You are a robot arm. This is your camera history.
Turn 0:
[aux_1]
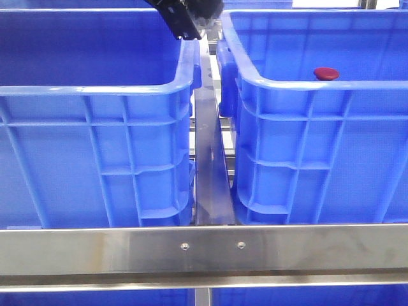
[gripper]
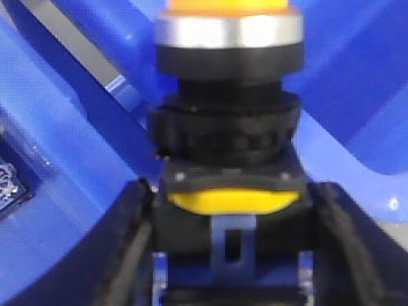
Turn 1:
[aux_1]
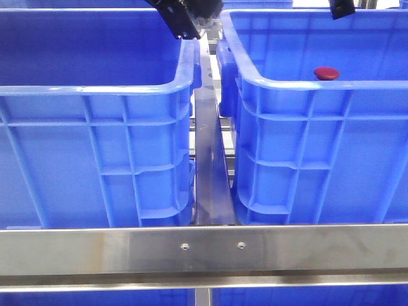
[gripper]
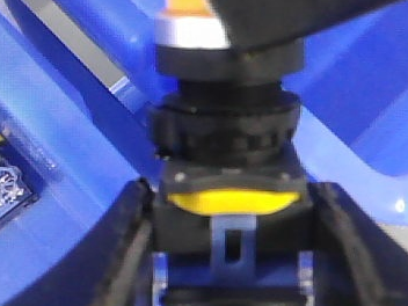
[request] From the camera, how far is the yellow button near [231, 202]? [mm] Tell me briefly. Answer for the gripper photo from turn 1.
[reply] About 106 mm.
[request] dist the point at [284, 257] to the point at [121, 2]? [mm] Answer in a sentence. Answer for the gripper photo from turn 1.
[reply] It comes to 126 mm.
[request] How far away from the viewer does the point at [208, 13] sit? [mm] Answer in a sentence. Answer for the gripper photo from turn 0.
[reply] That's 102 mm.
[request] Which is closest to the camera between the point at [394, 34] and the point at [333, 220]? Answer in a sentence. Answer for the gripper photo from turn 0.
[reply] The nearer one is the point at [333, 220].
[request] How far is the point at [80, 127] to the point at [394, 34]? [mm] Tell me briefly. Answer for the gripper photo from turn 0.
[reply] Somewhere around 292 mm.
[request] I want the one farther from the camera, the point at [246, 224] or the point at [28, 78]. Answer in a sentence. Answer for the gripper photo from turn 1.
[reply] The point at [28, 78] is the farther one.
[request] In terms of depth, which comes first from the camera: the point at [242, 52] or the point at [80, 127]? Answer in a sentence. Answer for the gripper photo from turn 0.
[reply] That would be the point at [242, 52].
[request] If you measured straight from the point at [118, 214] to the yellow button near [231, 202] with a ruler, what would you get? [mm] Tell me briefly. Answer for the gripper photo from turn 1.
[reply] 21 mm or so.
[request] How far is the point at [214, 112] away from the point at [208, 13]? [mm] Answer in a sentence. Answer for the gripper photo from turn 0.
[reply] They're about 18 mm apart.
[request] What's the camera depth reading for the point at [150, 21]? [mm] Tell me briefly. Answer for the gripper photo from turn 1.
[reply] Approximately 204 mm.
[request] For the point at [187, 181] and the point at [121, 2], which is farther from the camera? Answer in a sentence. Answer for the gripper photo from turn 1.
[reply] It would be the point at [121, 2].
